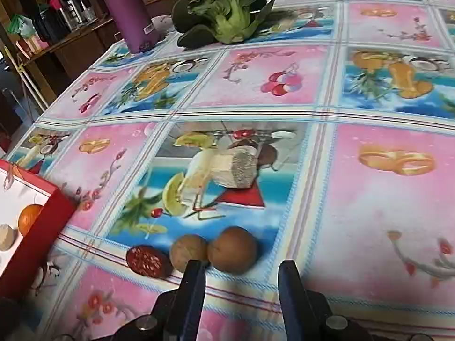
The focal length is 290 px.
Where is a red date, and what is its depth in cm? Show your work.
Location: (148, 260)
Endpoints: (145, 276), (153, 246)
Span in the image = √((153 - 145)² + (276 - 246)²) = 31 px
Physical span ≈ 1.7 cm
Distance from the camera = focal length × physical span / span in the image = 290 × 1.7 / 31 = 15.9 cm
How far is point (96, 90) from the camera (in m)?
0.388
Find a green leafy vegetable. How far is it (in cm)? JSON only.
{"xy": [225, 10], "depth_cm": 30.6}
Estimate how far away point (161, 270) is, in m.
0.150
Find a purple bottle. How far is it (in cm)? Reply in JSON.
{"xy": [125, 3], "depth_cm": 38.0}
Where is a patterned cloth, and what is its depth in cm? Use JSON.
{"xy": [407, 204], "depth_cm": 14.5}
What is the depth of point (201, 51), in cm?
35.8
